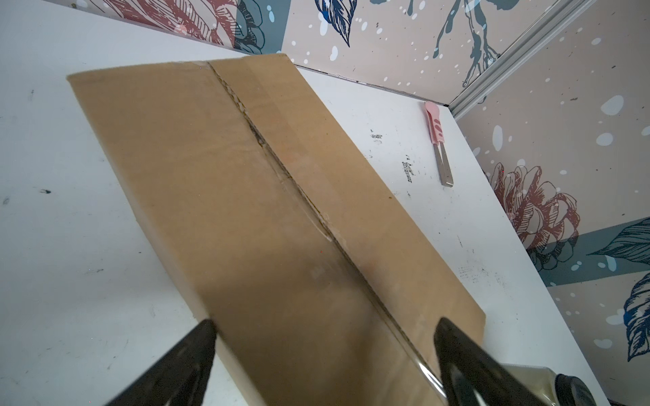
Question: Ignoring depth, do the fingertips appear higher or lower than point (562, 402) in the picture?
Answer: higher

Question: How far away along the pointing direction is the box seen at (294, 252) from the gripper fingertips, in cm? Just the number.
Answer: 3

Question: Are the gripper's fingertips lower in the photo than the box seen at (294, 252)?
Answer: yes

